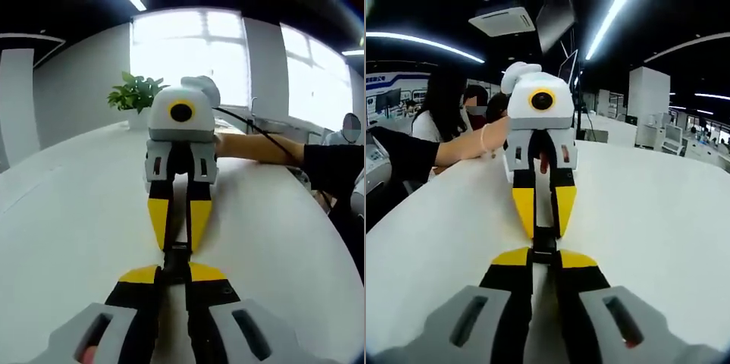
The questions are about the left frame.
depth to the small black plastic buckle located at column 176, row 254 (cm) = 12.4
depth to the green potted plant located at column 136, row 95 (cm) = 76.2
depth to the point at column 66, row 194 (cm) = 22.2
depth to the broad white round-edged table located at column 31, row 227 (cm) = 14.2
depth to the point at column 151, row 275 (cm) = 8.5
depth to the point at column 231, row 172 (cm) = 29.1
